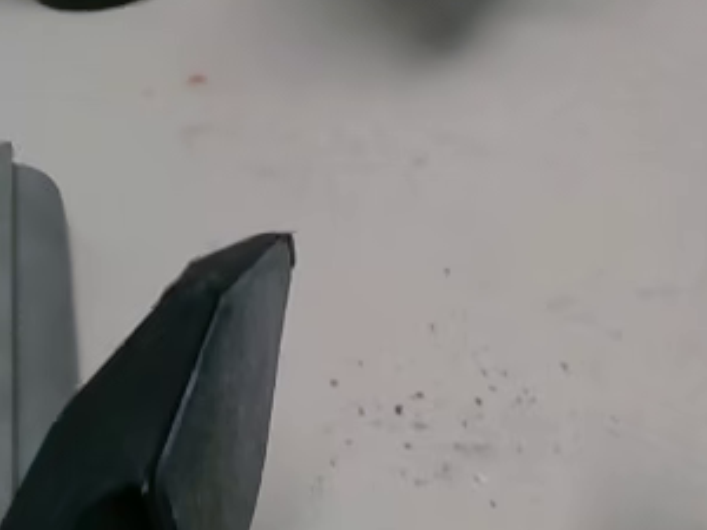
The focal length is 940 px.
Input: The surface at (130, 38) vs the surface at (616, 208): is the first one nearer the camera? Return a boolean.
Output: False
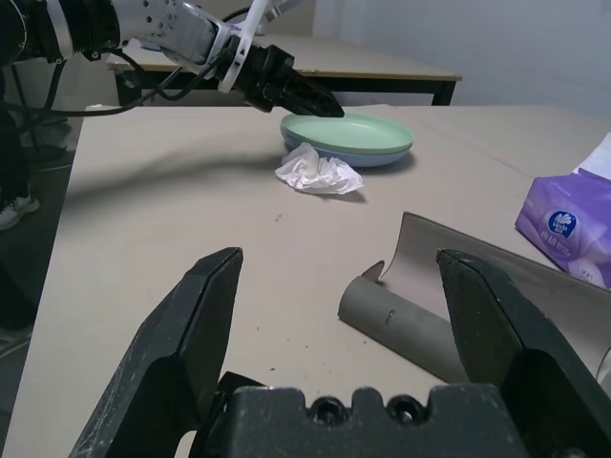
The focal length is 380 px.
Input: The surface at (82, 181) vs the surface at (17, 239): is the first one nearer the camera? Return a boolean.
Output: True
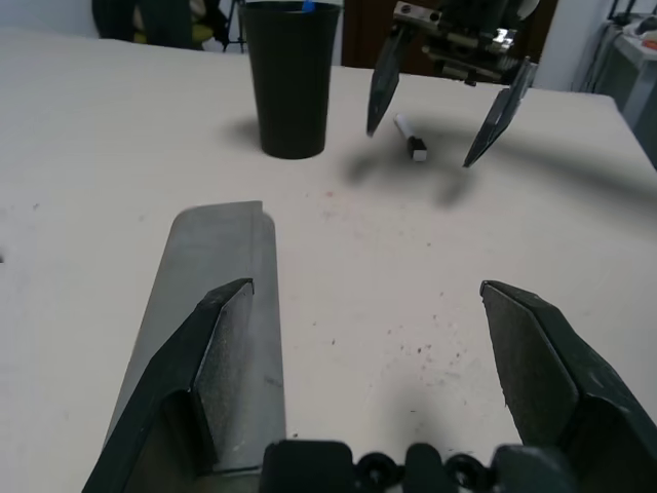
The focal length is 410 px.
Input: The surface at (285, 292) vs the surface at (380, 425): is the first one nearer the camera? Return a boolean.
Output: False
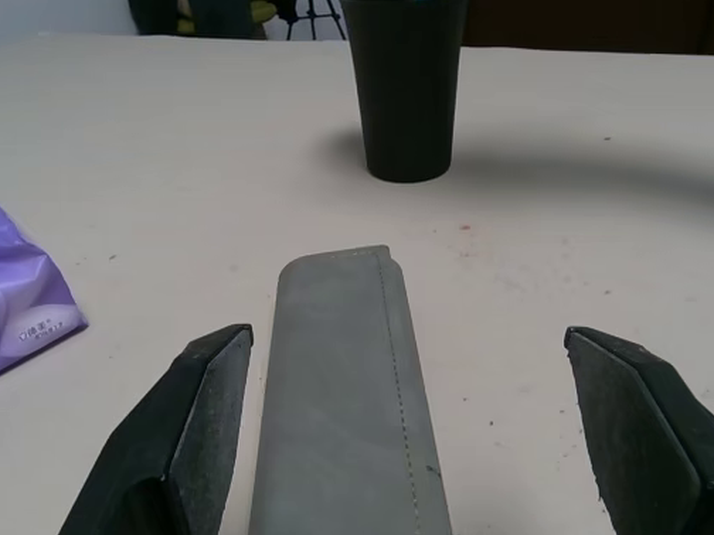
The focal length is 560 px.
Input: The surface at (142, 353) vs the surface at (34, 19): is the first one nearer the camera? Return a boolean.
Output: True
